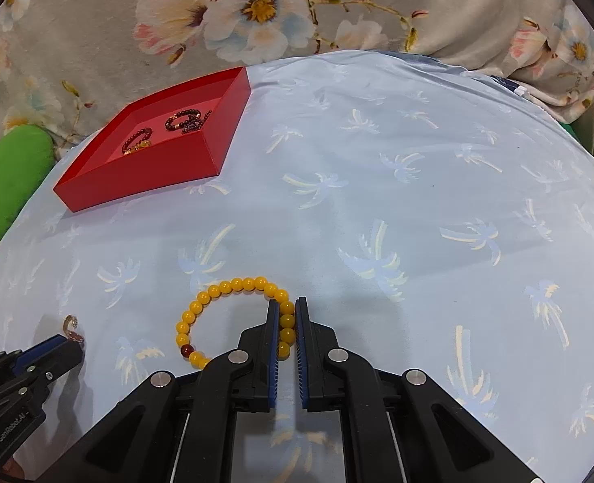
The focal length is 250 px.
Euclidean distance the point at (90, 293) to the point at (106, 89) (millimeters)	542
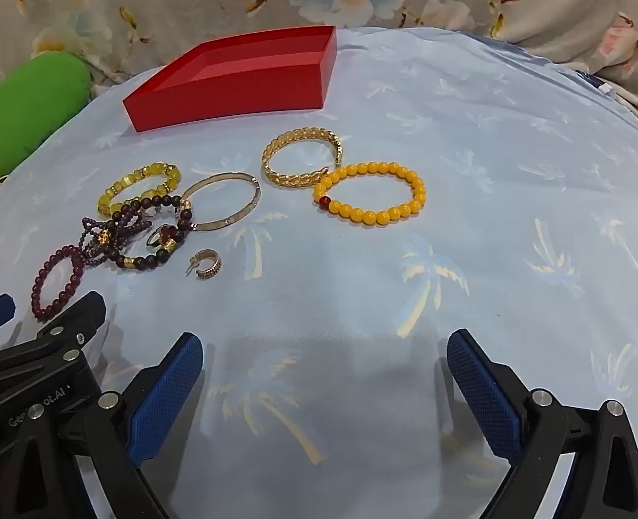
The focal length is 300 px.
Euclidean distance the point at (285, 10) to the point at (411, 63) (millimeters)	315
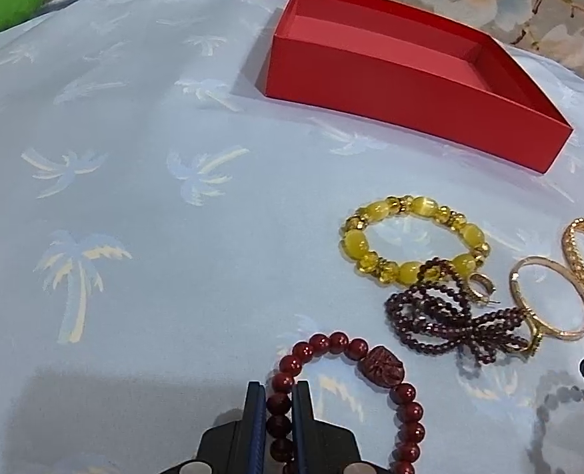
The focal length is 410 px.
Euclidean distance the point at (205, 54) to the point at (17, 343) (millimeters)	275
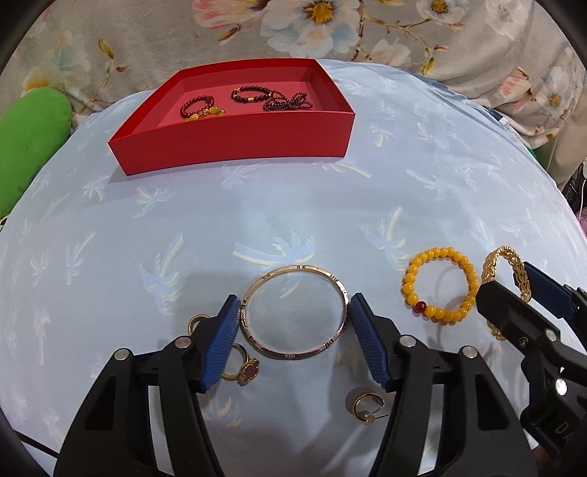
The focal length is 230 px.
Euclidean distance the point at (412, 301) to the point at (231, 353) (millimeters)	111
